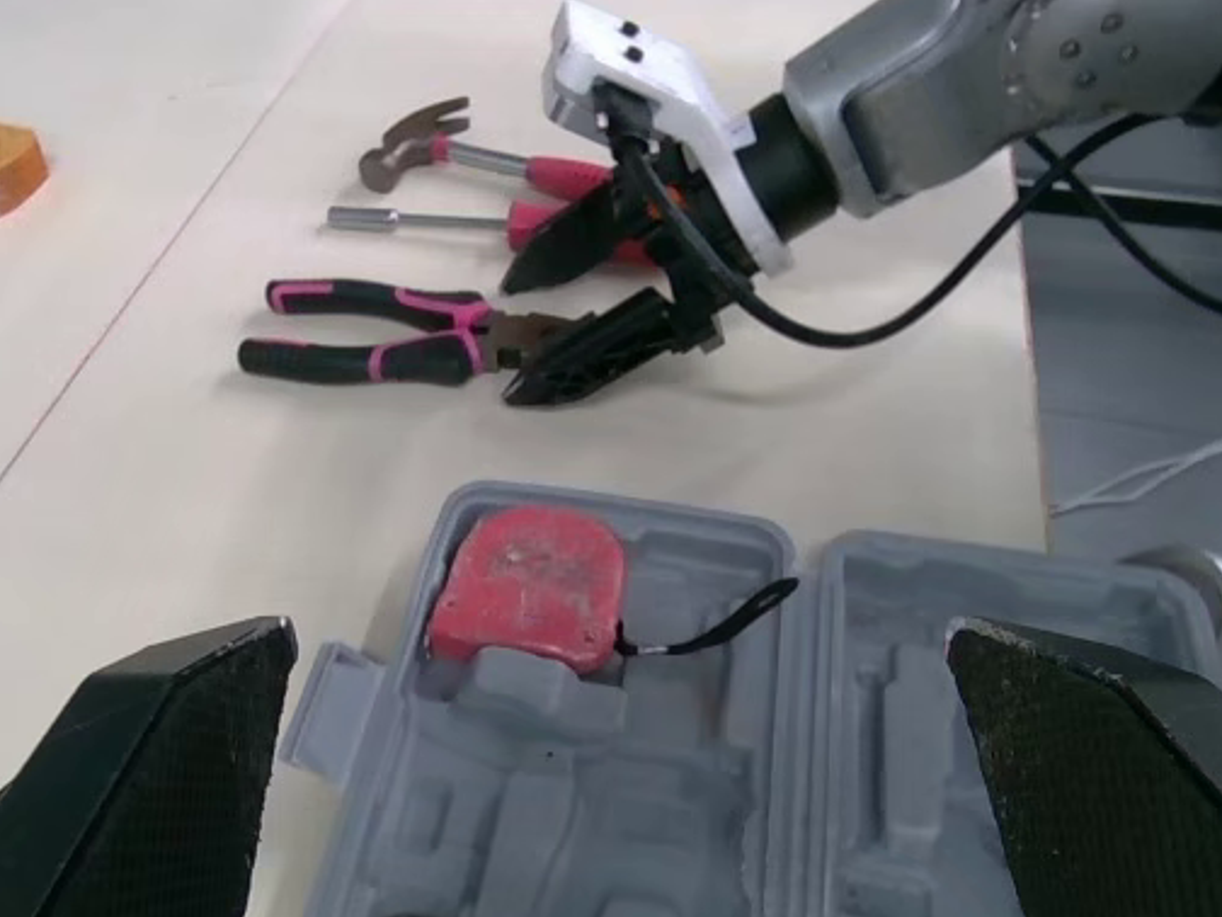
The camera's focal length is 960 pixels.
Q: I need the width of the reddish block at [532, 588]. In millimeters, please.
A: 56 millimeters or so.
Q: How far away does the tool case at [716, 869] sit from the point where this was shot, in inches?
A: 10.4 inches or so.
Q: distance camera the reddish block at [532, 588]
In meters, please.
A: Around 0.304 meters.
